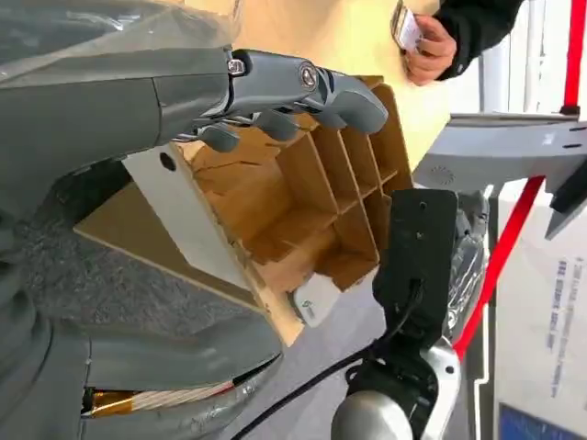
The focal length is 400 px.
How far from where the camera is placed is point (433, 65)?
1.994ft

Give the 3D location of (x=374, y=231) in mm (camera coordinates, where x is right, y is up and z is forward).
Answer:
(87, -12, 427)

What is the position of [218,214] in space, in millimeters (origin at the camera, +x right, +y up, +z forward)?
(-69, 5, 362)

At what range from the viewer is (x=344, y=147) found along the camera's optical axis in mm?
340

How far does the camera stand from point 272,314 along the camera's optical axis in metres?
0.471

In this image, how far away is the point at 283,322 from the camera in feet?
1.600

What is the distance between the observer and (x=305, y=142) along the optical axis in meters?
0.327

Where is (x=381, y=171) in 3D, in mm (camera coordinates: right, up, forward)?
(85, 47, 384)

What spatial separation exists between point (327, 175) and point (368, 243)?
3.87 inches

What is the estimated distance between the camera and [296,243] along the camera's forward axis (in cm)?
36.9

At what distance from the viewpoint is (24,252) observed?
0.848m

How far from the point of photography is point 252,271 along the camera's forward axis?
0.430m

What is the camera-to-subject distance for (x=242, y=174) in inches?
11.96
